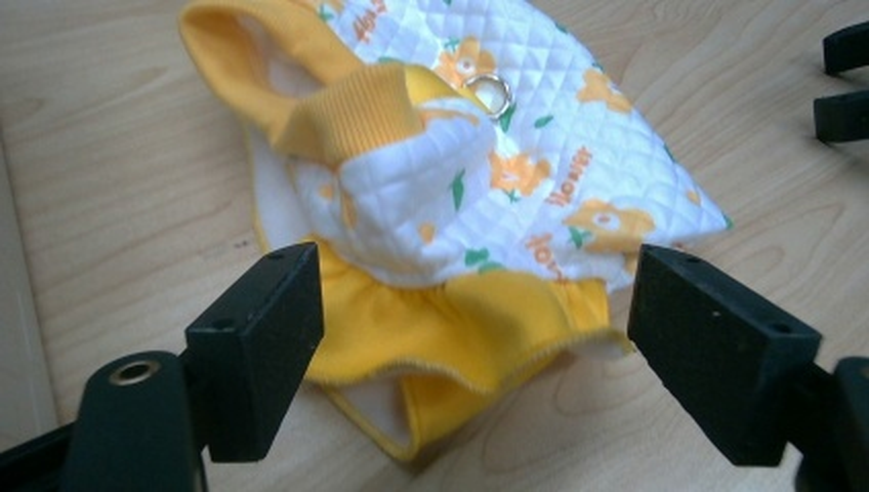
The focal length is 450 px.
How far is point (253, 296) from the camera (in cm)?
7.3
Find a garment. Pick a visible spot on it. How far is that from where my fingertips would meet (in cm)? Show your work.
Where the fingertips would meet: pixel (472, 275), depth ~ 11.4 cm
Garment: pixel (531, 154), depth ~ 17.4 cm
Ahead = object depth - fingertip depth = 17.4 - 11.4 = 6.0 cm
Right of the fingertips ~ 2.8 cm
Down from the fingertips ~ -4.3 cm
Total distance = sqrt(ahead**2 + right**2 + down**2) = sqrt(6.0**2 + 2.8**2 + (-4.3)**2) = 7.9 cm
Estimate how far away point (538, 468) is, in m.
0.13
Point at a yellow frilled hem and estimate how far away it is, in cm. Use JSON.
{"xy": [462, 329], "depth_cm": 12.2}
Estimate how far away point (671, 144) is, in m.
0.21
